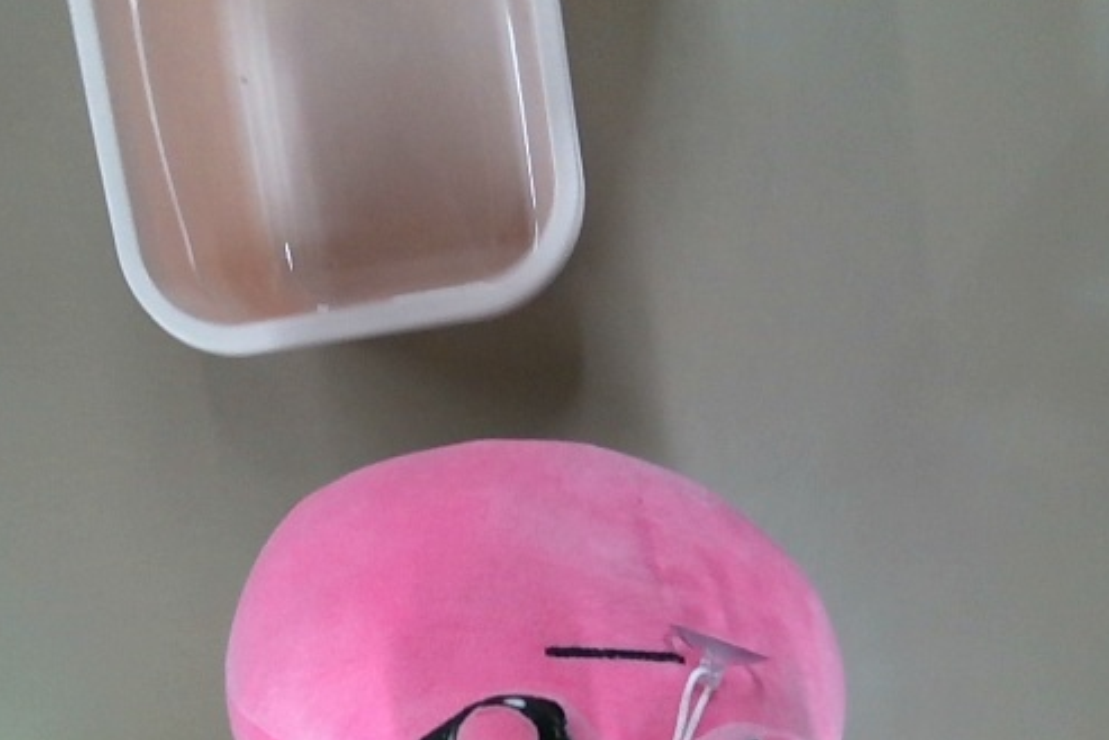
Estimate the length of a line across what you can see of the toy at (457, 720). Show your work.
True span ≈ 15.8 cm
Edges: (238, 737), (841, 691)
Span in the image = √((841 - 238)² + (737 - 691)²) = 605 px
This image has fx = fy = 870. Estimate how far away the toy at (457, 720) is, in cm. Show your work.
Depth = focal length · true span / span in the image = 870 · 15.8 / 605 = 22.7 cm
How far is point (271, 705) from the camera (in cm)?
22.1
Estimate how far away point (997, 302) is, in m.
0.534
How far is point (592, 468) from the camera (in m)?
0.264
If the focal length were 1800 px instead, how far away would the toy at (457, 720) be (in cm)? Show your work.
Depth = focal length · true span / span in the image = 1800 · 15.8 / 605 = 47.0 cm
